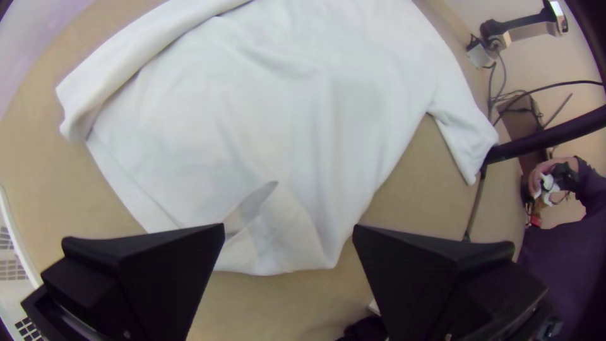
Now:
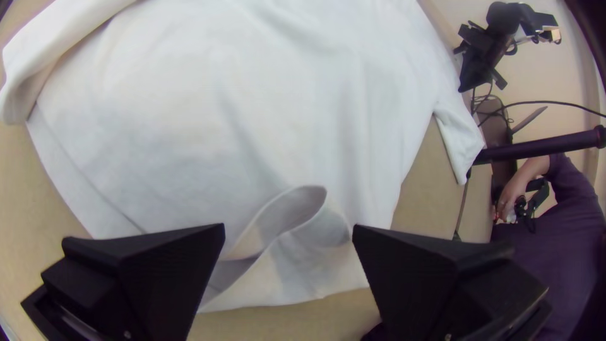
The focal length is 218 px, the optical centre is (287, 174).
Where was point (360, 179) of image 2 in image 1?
[324, 176]
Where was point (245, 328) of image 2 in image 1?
[229, 293]
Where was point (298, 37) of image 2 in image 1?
[278, 67]
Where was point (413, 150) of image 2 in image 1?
[397, 151]
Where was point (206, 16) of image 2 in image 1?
[206, 62]
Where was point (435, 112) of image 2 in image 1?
[430, 113]
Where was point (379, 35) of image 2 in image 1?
[364, 48]
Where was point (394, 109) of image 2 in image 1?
[376, 115]
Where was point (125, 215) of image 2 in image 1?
[156, 201]
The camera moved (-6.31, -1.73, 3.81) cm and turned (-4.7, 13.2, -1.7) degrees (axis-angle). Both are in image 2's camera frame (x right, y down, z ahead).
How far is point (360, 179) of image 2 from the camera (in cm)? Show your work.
Same point in image 1: (324, 176)
Lens distortion: small
Corrected for the turn = (324, 176) rotated by (4.7, -13.2, 1.7) degrees = (274, 158)
Disparity in x = 274 − 360 = -86 px
Pixels from centre = 274 − 287 = -13 px
Depth = (focal length × move right − pixels from centre × move ahead) / disparity = (218 × (-6.31) − (-13) × 3.81) / (-86) = (-1375.58 − (-49.53)) / (-86) = -1326.05 / (-86) = 15.4 cm
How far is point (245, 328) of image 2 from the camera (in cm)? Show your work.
Same point in image 1: (229, 293)
Lens distortion: too large to triangulate
Depth by eye ≈ 12.1 cm
